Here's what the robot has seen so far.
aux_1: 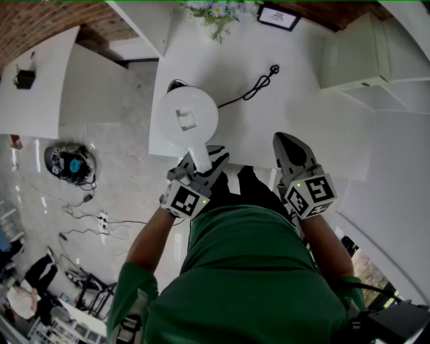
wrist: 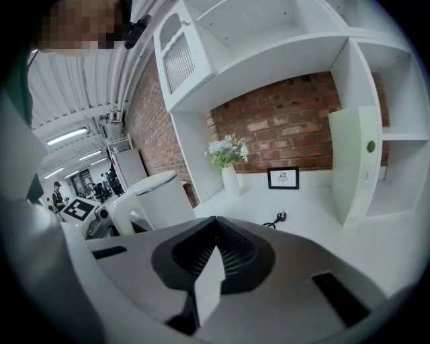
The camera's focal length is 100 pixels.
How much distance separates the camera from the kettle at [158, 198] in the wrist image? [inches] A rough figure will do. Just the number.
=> 7
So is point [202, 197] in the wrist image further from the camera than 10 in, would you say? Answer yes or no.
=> yes
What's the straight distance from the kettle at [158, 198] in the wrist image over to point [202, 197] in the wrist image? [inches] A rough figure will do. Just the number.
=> 16
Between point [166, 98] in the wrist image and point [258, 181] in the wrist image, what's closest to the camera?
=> point [166, 98] in the wrist image
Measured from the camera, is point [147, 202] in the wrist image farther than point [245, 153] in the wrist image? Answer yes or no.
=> no
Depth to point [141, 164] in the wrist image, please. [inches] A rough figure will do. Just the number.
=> 76
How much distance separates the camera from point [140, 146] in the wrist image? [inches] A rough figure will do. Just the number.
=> 72
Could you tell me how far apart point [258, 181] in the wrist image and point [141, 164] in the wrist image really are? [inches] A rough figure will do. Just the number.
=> 91
